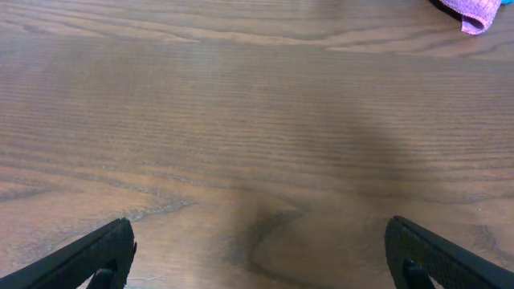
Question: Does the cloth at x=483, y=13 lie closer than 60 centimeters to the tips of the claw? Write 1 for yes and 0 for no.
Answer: 1

